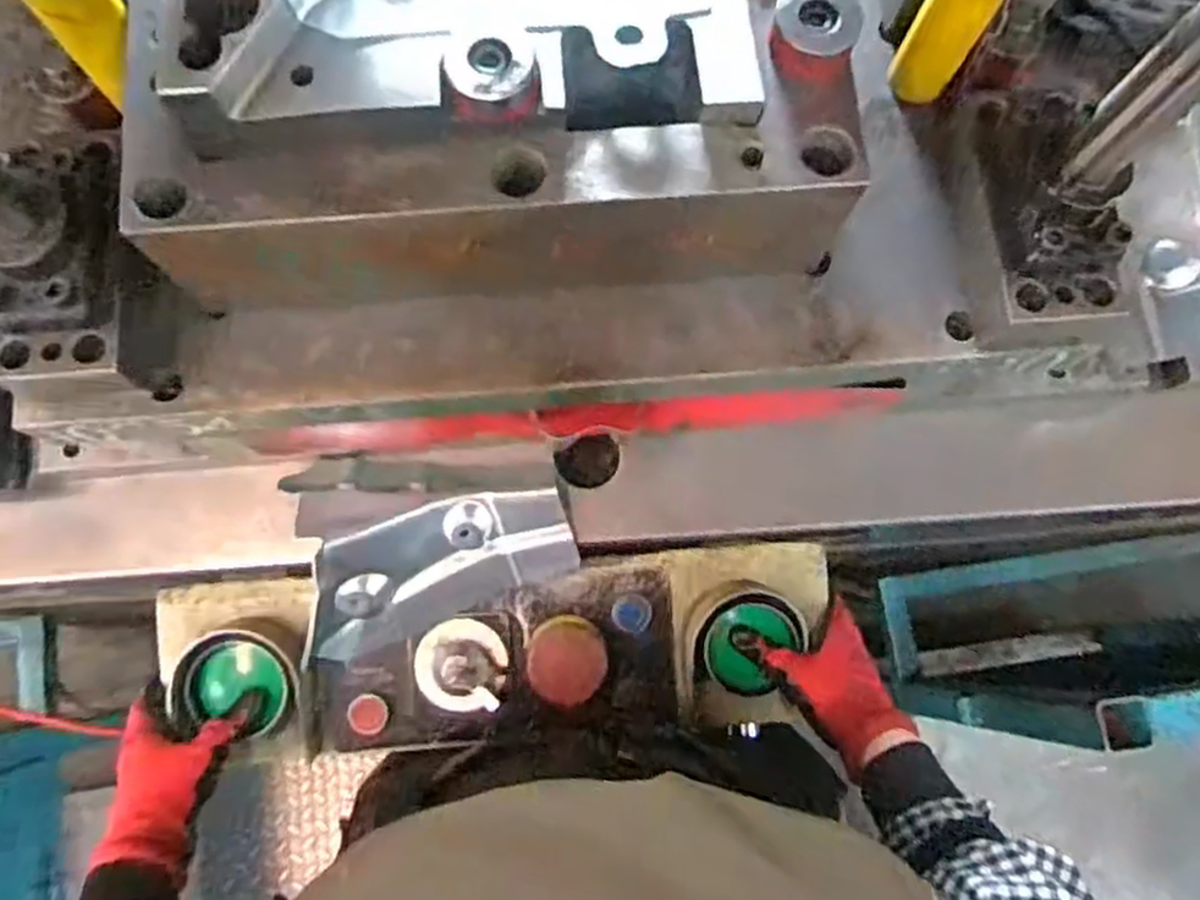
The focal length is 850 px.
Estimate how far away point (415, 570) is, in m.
0.603
